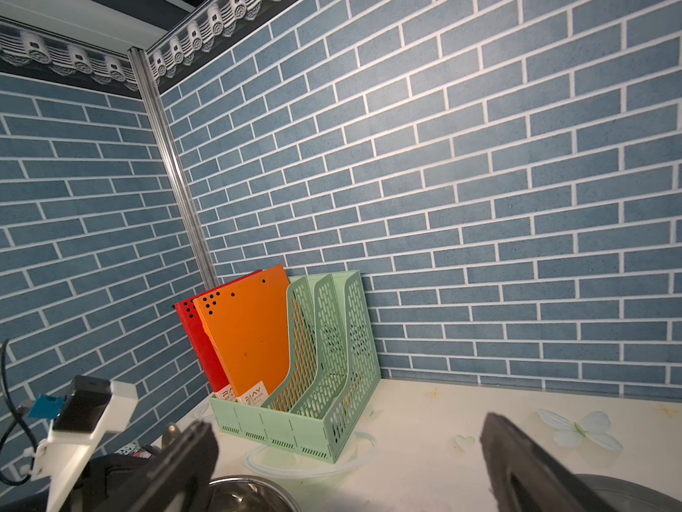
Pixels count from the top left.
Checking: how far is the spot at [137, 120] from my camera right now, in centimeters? Around 82.3 cm.
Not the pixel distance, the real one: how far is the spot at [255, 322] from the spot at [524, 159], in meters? Around 0.638 m.
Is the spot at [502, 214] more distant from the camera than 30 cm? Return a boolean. True
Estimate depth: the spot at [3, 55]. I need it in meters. Around 0.612 m.
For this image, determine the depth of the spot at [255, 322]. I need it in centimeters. Around 69.4 cm.
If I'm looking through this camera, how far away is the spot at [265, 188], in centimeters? Around 78.4 cm.
